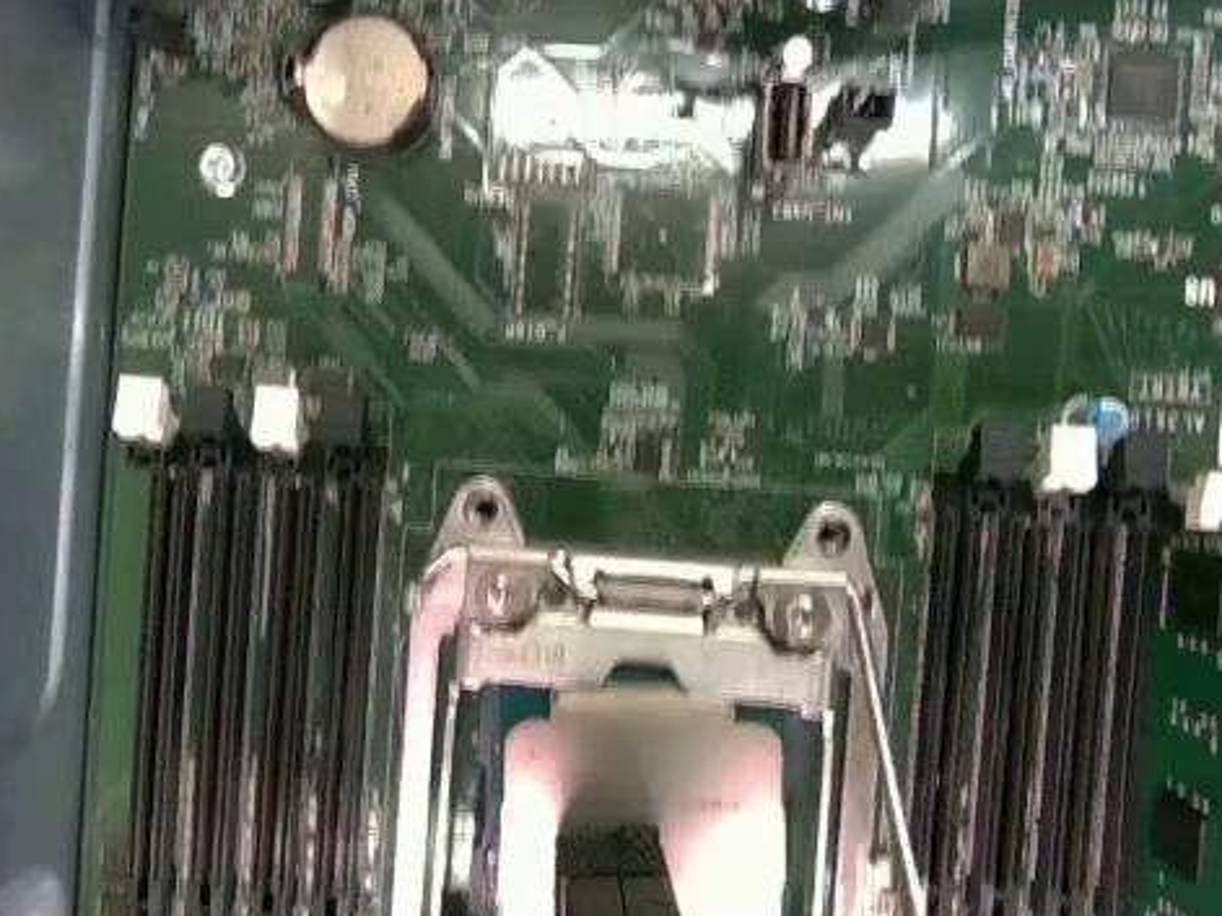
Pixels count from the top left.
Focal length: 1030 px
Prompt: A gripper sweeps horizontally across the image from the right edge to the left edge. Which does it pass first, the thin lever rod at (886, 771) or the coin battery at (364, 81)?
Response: the thin lever rod

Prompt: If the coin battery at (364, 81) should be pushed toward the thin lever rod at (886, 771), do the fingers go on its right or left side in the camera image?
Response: left

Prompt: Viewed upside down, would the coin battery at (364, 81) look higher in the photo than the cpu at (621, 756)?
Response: no

